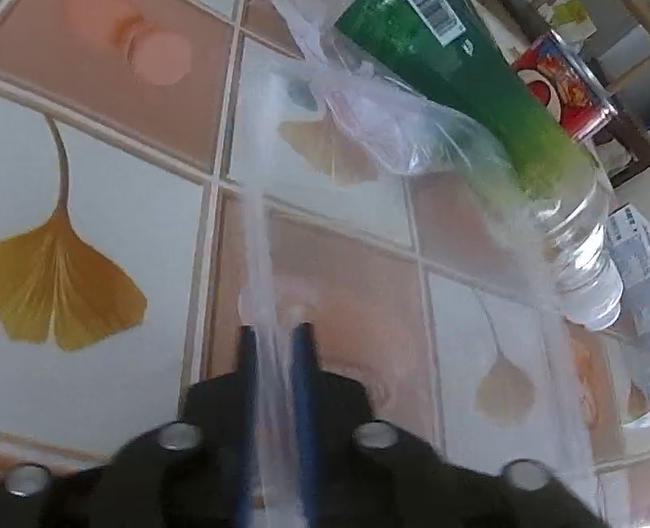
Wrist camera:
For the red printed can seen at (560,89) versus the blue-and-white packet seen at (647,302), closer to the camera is the red printed can.
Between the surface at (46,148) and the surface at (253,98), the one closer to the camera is the surface at (46,148).
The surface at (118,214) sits 13.1 centimetres from the camera.
